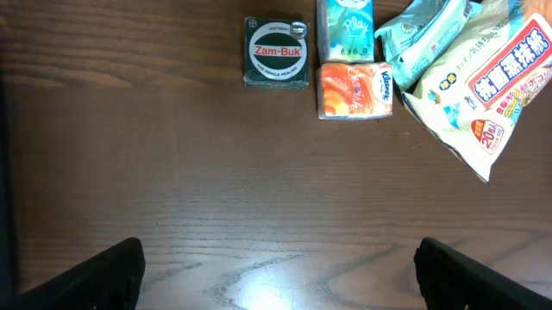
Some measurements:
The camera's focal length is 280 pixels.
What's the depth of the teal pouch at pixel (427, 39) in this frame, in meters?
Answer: Estimated at 0.27 meters.
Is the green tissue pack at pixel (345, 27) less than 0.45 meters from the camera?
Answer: yes
